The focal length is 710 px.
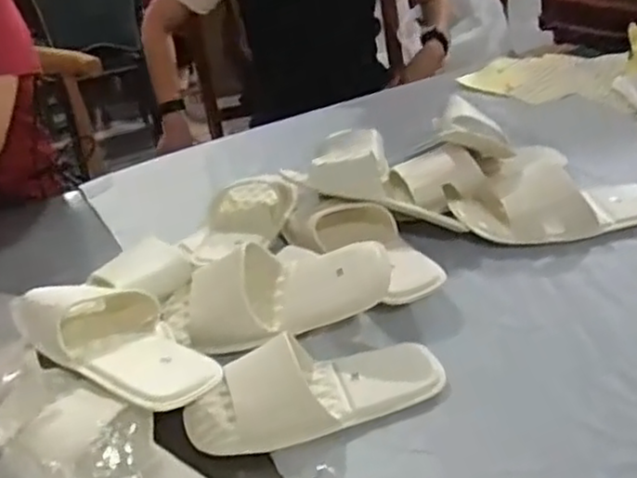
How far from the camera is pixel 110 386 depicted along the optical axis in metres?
0.586

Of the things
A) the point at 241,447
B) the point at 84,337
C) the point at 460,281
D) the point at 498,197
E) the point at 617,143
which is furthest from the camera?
the point at 617,143

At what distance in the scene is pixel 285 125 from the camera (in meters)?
1.106

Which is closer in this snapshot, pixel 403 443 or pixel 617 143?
pixel 403 443

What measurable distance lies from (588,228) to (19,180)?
0.853 metres

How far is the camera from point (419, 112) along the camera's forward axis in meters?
1.154

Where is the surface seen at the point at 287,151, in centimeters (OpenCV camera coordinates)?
(-4.9, -13.7, 110.8)

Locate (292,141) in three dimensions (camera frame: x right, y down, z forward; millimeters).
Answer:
(-41, -152, 1109)

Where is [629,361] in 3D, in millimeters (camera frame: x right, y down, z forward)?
(271, 107, 618)

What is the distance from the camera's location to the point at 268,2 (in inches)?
52.39

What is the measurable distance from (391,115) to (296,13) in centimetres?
33.3

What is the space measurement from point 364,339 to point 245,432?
16.3 centimetres

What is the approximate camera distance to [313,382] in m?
0.647

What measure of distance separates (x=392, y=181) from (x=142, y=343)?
1.337 feet

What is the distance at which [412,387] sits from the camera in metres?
0.612

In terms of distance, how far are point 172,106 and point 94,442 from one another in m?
0.941

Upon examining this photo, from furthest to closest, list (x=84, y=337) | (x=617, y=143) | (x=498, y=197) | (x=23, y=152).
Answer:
(x=23, y=152), (x=617, y=143), (x=498, y=197), (x=84, y=337)

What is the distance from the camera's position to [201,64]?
1.597m

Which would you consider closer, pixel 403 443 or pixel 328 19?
pixel 403 443

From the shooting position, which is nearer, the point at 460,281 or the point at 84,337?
the point at 84,337

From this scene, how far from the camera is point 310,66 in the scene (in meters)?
1.391

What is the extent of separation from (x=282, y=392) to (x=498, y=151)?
16.50 inches

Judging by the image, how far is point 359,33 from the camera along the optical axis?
1.342m
